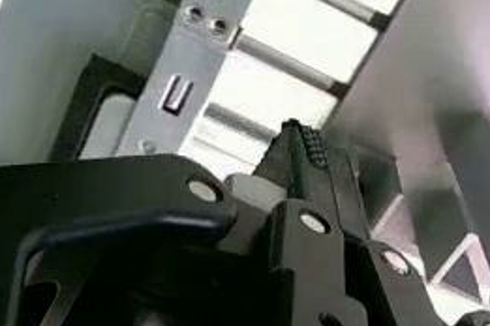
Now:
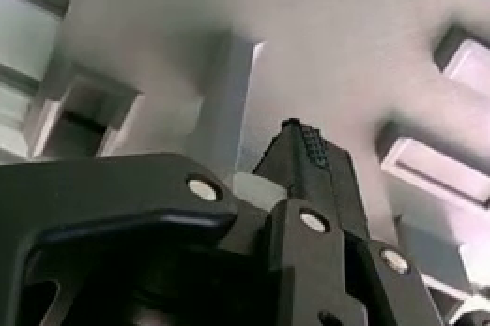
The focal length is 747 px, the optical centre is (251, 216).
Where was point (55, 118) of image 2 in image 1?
hidden
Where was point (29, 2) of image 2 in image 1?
[311, 87]
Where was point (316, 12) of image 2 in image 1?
out of view
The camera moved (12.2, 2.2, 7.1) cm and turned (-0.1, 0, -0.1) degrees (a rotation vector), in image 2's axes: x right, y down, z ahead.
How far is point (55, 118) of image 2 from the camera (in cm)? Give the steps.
In image 1: hidden, so can't triangulate
Depth: about 28.9 cm
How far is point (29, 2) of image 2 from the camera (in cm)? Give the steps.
In image 1: (311, 87)
Lens distortion: small
Without the rotation = (311, 87) rotated by (0.1, 0, 0.1) degrees = (311, 86)
Parallax in x = 311 - 29 = 282 px
Pixels from centre = 311 - 251 = 60 px
Depth = (focal length * move right - pixels from centre * move ahead) / parallax = (747 * 12.2 - 60 * 7.1) / 282 = (9113.4 - 426) / 282 = 8687.4 / 282 = 30.8 cm
